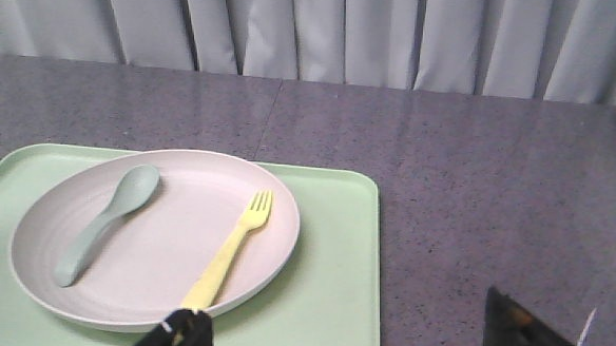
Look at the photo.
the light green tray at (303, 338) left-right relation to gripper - left
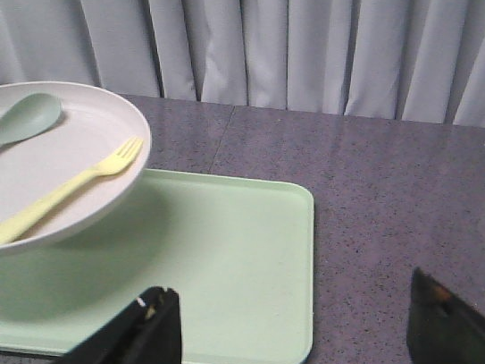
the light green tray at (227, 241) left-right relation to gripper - left
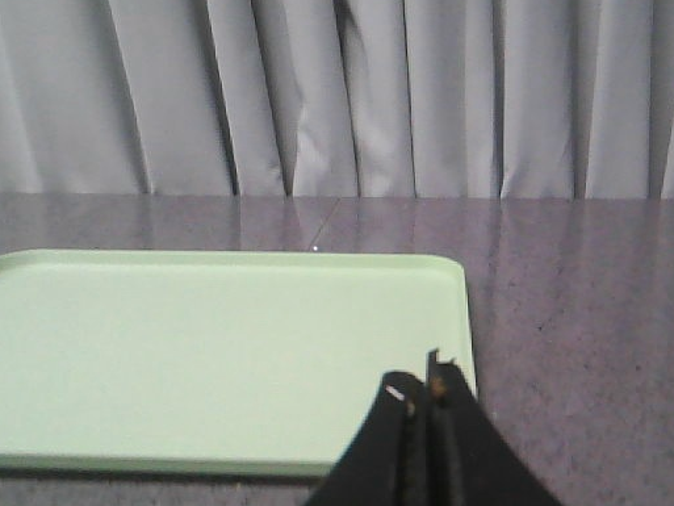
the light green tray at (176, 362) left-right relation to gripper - left
